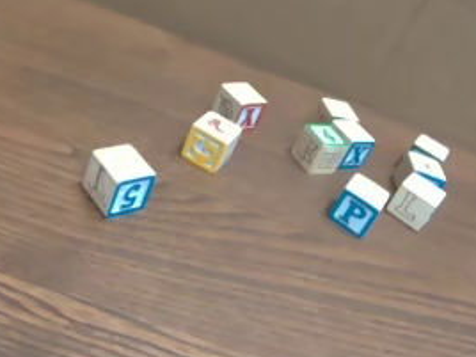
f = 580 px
Along the viewing direction, how far away is the pale wooden cube at (119, 180)? Round it. Say it as you would aloud.
Thirty-four centimetres.
Give your best guess for how wide the pale wooden cube at (119, 180) is. Round it. Say it as you would aloud.
Four centimetres.
